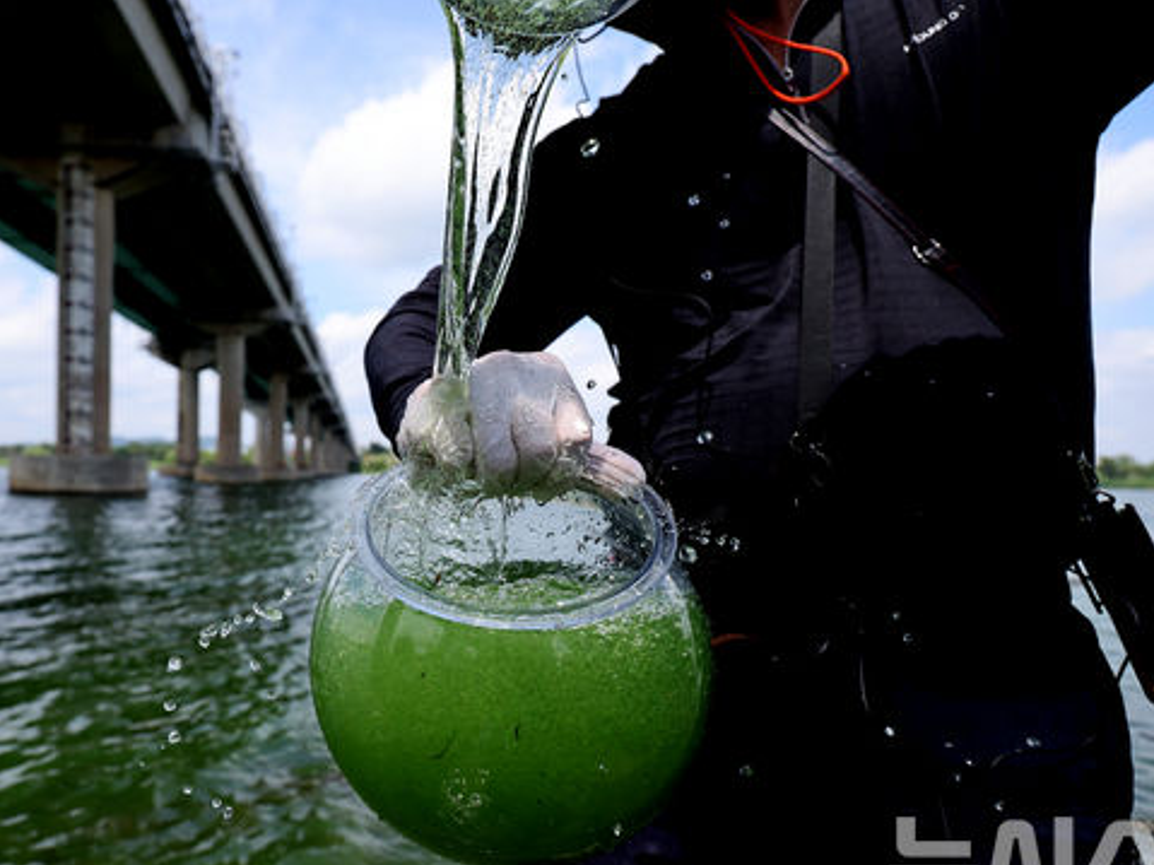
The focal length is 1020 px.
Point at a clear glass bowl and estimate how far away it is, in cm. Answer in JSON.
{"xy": [509, 668], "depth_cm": 46.2}
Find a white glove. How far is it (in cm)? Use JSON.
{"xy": [514, 430], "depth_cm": 47.2}
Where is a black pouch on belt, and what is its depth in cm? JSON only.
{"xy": [1143, 603], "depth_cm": 55.0}
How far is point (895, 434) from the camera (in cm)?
53.5
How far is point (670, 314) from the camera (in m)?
0.619
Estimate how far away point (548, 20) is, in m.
0.547
